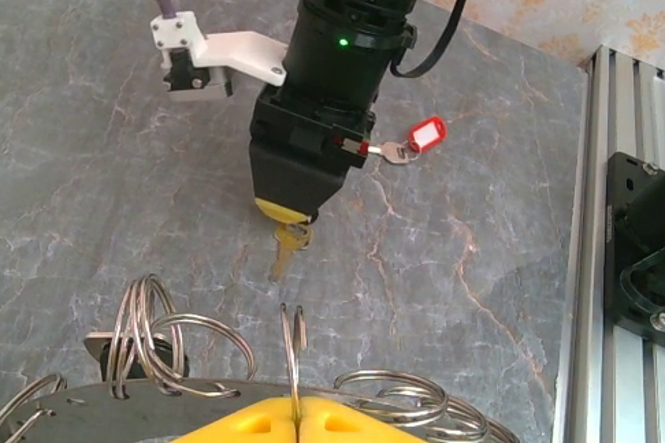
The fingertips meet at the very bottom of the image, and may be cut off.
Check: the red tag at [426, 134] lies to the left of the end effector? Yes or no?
no
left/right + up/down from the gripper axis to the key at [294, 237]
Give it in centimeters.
In gripper coordinates, pointing the fingers straight at the key at [294, 237] calls for a shift of 0.2 cm to the left and 8.9 cm down.
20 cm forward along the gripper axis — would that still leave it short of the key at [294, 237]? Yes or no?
yes
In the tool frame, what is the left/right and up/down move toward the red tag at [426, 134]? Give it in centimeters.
It's 10.8 cm to the right and 5.7 cm down in the gripper's frame.
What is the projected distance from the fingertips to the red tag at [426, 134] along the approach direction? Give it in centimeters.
Looks like 37.7 cm.
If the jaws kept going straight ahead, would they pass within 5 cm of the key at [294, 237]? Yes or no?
no
